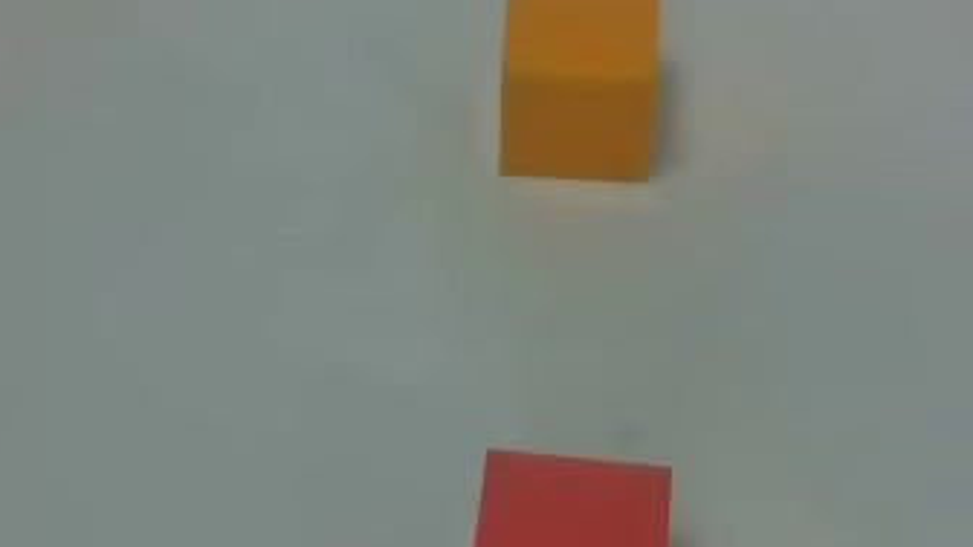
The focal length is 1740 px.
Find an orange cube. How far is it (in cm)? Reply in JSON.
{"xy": [580, 79], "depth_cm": 41.0}
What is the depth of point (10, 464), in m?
0.39
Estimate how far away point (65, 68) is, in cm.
46.2
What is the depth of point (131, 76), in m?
0.46
